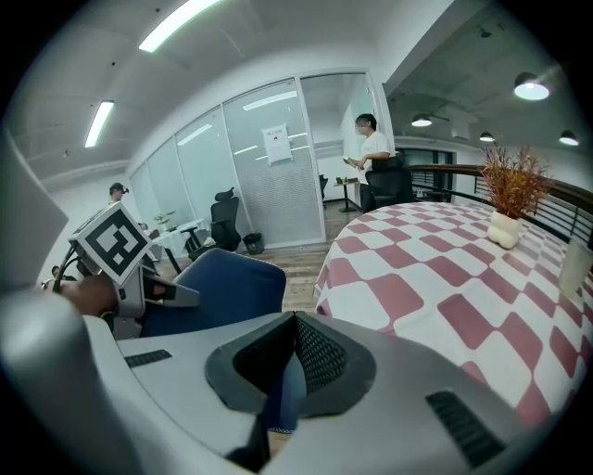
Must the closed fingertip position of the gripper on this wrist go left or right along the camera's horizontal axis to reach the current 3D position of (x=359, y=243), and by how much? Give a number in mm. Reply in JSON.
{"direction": "right", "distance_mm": 170}

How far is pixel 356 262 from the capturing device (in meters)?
0.279

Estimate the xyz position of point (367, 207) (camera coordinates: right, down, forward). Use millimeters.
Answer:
(882, -431, 1598)

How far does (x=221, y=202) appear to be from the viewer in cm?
185.4

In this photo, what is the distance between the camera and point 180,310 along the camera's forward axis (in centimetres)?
16.2

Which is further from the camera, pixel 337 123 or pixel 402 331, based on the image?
pixel 337 123

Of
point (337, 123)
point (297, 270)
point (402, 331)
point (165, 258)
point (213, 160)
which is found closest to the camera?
point (402, 331)

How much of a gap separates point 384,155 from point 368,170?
24.3 centimetres

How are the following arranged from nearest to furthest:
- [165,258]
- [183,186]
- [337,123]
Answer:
1. [183,186]
2. [165,258]
3. [337,123]

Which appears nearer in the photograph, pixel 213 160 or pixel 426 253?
pixel 426 253

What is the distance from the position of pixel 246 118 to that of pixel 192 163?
1.193m

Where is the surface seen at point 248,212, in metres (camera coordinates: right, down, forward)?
(-0.741, -0.458, 2.108)

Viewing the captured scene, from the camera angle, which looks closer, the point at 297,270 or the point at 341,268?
the point at 341,268

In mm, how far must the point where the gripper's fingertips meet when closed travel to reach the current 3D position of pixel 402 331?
152

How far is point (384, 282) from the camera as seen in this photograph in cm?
21.1

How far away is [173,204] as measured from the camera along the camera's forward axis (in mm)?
2238

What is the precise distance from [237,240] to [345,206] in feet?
10.980

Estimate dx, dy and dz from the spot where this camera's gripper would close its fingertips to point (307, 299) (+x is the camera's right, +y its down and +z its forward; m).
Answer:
(0.105, 0.450, 1.078)

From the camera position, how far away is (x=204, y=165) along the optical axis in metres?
1.856

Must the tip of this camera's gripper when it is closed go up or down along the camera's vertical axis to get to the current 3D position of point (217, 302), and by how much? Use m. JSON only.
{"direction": "down", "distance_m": 0.061}

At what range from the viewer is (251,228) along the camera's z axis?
2222mm

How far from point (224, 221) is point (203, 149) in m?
1.461

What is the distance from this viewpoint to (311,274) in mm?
1498

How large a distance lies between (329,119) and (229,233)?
4.538m

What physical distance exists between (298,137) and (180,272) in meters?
2.643

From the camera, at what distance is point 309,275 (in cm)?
148.6

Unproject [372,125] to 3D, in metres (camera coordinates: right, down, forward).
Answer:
(0.927, -1.421, 1.293)
